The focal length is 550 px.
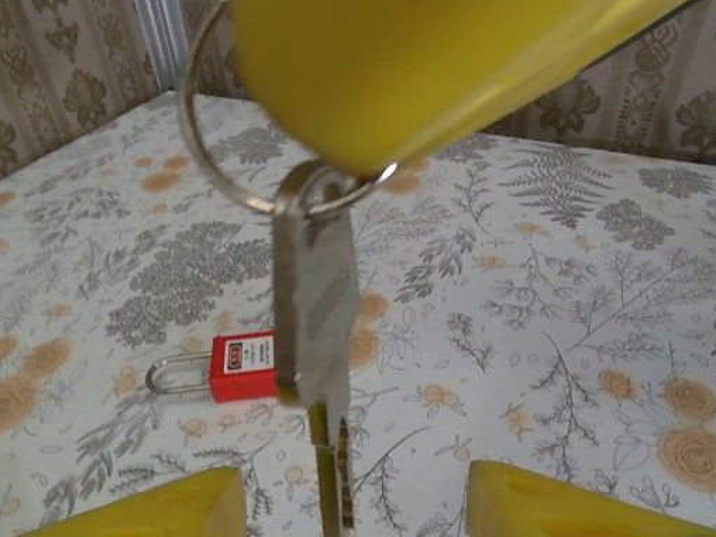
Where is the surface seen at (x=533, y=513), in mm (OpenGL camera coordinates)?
(23, -32, -71)

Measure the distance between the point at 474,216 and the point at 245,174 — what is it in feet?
0.764

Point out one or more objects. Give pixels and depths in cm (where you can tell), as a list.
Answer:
- key (316,317)
- padlock (240,368): 31.8 cm
- ring (213,136)

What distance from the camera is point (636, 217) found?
18.20 inches

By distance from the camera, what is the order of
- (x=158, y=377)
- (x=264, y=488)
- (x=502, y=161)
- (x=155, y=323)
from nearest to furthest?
(x=264, y=488) < (x=158, y=377) < (x=155, y=323) < (x=502, y=161)

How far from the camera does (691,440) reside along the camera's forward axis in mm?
292

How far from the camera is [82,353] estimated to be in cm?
36.1

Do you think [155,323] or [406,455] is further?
[155,323]

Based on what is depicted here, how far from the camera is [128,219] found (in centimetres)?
49.7

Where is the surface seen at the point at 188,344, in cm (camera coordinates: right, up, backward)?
(-11.4, -5.1, -36.4)

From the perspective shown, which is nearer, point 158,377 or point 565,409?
point 565,409

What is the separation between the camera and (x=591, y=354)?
0.343m

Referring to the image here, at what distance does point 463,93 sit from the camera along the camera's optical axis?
0.128 feet

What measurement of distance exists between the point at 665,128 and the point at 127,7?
667 millimetres

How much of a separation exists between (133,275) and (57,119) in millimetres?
356

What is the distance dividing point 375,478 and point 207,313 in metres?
0.176

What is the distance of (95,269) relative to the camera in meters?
0.437

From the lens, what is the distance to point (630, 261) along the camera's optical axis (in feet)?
1.365
